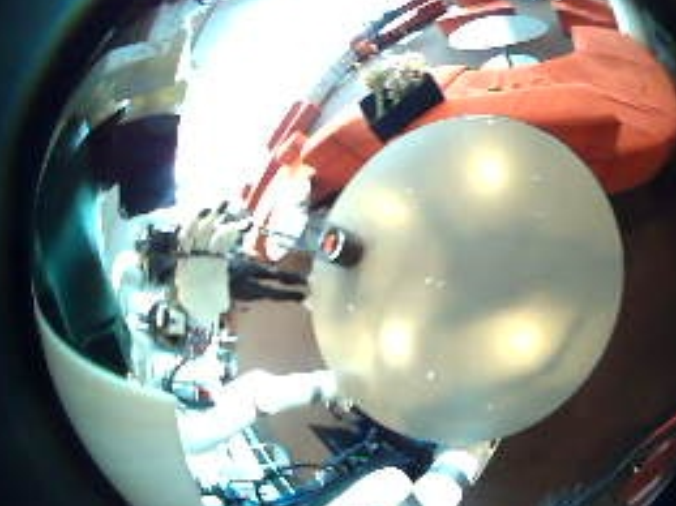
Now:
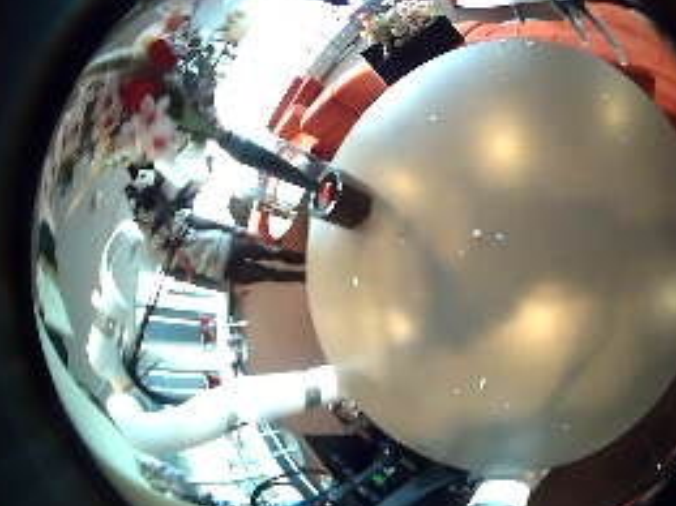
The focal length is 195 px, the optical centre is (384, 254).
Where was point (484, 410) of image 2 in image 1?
[437, 396]
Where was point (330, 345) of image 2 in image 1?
[330, 356]
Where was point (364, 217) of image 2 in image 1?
[358, 260]
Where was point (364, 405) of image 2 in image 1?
[356, 400]
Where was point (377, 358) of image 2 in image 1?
[367, 364]
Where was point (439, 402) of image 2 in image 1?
[408, 392]
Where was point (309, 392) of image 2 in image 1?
[314, 390]
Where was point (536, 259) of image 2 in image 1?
[466, 300]
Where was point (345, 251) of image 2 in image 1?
[343, 285]
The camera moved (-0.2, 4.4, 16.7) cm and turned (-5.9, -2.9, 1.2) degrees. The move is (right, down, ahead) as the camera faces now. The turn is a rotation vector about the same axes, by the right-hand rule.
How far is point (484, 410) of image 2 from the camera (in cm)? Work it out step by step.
Match in image 1: (437, 396)
Lens distortion: too large to triangulate
Estimated depth ≈ 20.7 cm
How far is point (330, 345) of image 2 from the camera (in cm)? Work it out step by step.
Match in image 1: (330, 356)
Lens distortion: too large to triangulate
Estimated depth ≈ 44.4 cm
